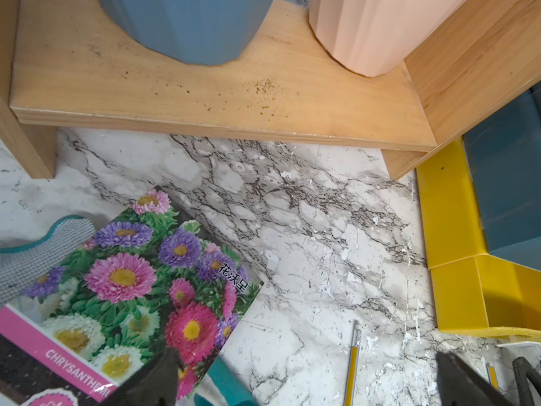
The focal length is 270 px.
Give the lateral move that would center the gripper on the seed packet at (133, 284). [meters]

left 0.112 m

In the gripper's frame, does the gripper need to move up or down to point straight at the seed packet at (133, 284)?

down

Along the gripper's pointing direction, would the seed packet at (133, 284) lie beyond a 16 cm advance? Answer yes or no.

no

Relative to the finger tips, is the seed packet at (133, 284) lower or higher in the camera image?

higher

